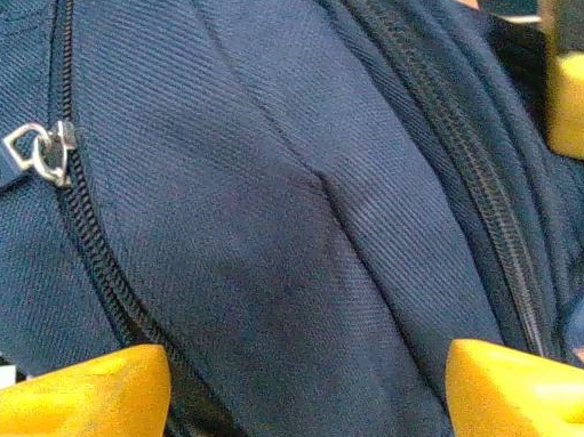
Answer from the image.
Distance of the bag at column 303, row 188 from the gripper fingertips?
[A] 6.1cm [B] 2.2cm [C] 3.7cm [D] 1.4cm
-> C
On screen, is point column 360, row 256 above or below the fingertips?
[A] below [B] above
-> B
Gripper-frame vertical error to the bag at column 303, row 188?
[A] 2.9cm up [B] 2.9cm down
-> A
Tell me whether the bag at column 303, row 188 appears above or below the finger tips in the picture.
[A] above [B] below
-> A
